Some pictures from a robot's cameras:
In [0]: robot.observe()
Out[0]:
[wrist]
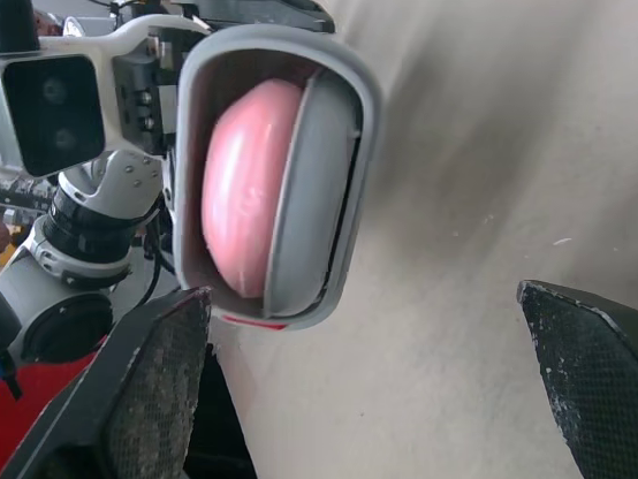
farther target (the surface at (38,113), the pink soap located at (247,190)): the surface at (38,113)
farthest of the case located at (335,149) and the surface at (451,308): the surface at (451,308)
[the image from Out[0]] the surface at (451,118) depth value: 0.160m
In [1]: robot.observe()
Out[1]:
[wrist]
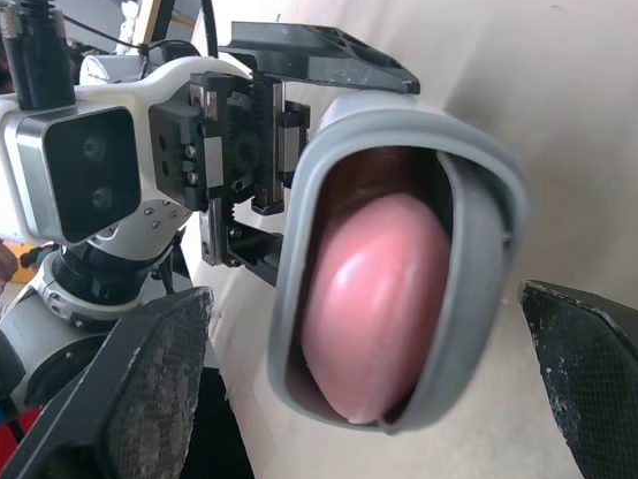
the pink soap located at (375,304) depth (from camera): 0.067m
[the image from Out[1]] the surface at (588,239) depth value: 0.121m
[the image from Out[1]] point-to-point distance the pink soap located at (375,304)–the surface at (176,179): 0.123m
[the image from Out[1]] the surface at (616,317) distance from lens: 0.070m
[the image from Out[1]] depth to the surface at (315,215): 0.078m
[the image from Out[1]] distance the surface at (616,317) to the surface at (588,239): 0.058m
